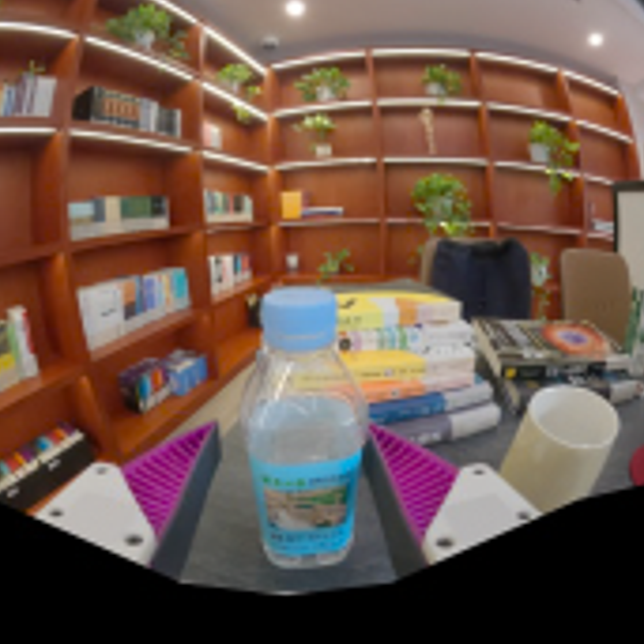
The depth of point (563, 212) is 1.849 m.
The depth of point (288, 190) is 2.360 m.
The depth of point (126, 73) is 1.019 m.
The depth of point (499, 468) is 0.230 m.
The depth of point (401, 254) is 2.269 m.
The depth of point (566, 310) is 1.853 m.
